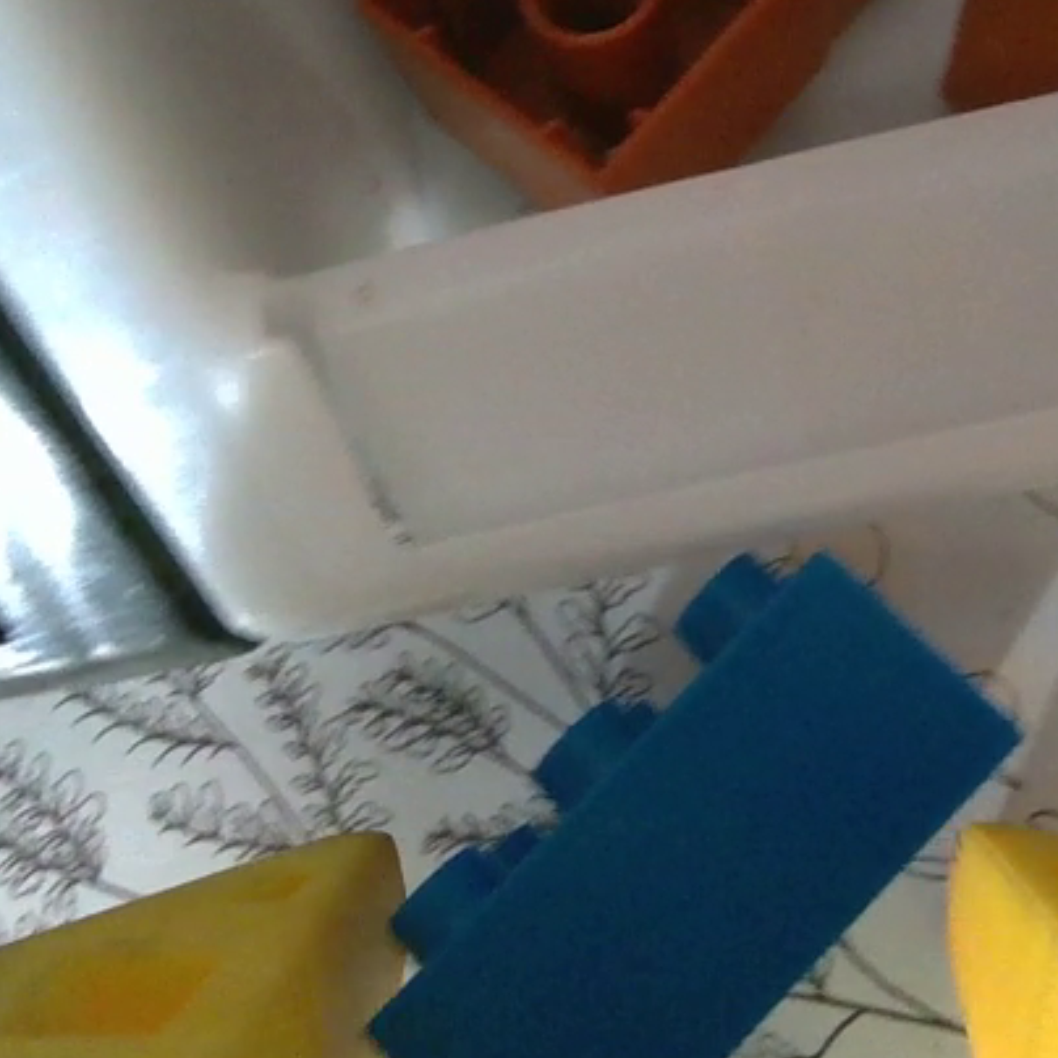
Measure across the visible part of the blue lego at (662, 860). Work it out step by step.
Real size ≈ 2.4 cm
Edges: (548, 754), (793, 983)
Size in the image = √((793 − 548)² + (983 − 754)²) = 335 px
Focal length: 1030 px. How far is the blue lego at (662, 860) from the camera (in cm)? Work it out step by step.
Depth = focal length × real size ÷ size in the image = 1030 × 2.4 ÷ 335 = 7.4 cm
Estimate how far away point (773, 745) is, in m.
0.070
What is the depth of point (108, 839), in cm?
10.9
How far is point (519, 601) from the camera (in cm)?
10.8
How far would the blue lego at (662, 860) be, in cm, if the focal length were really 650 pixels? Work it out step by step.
Depth = focal length × real size ÷ size in the image = 650 × 2.4 ÷ 335 = 4.7 cm
